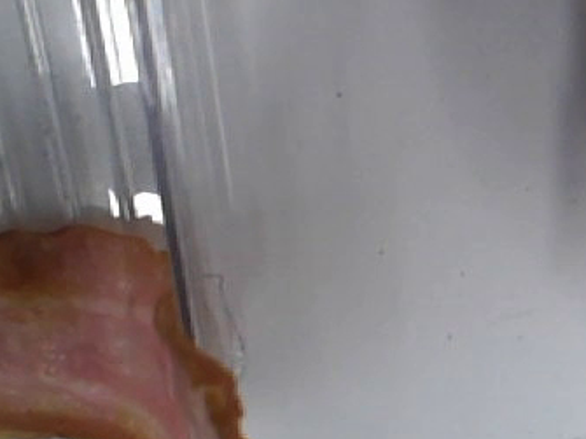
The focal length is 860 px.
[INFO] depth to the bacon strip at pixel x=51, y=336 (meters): 0.167
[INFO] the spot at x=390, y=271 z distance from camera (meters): 0.172
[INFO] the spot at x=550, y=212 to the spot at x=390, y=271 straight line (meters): 0.033
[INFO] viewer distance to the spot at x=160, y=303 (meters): 0.159
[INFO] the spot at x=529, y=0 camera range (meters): 0.157
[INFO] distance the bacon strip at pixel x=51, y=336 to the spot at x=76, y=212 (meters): 0.025
